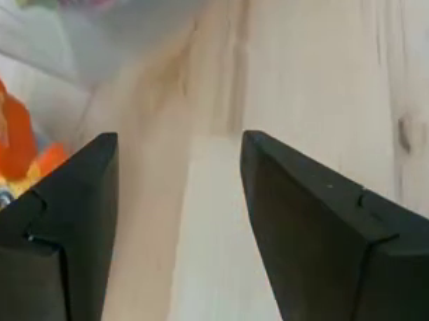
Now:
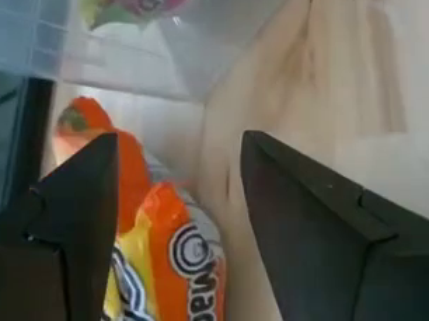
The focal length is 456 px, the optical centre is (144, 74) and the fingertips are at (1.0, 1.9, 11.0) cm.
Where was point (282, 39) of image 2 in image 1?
[166, 54]
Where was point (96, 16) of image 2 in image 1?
out of view
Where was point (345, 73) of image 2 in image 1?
[209, 91]
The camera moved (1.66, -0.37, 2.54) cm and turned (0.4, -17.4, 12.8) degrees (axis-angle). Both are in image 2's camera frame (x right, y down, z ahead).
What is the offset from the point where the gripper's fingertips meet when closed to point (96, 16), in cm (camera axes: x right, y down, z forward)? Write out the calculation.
Match in image 1: out of view, so can't triangulate
Estimated depth ≈ 15.8 cm
Right of the camera = (x - centre x) * depth / focal length = (96 - 144) * 15.8 / 456 = -1.7 cm
Down from the camera = (y - centre y) * depth / focal length = (16 - 74) * 15.8 / 456 = -2.0 cm
From the fingertips = (right, down, depth) - fingertips = (-1.7, -2.0, 15.8) - (1.0, 1.9, 11.0) = (-2.7, -3.9, 4.8) cm
Between the fingers? no
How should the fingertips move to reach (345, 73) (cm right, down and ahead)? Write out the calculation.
Match in image 1: (209, 91)
Lens distortion: small
Corrected for the turn = (209, 91) rotated by (-0.4, 17.4, -12.8) degrees = (363, 63)
Parallax in x = 363 - 345 = 18 px
Pixels from centre = 363 - 144 = 219 px
Depth = (focal length * move right - pixels from centre * move ahead) / parallax = (456 * 1.66 - 219 * 2.54) / 18 = (756.96 - 556.26) / 18 = 200.7 / 18 = 11.1 cm
Right of the camera = (x - centre x) * depth / focal length = (345 - 144) * 11.1 / 456 = 4.9 cm
Down from the camera = (y - centre y) * depth / focal length = (73 - 74) * 11.1 / 456 = 0.0 cm
From the fingertips = (right, down, depth) - fingertips = (4.9, 0.0, 11.1) - (1.0, 1.9, 11.0) = (3.9, -1.9, 0.1) cm
Between the fingers? maybe
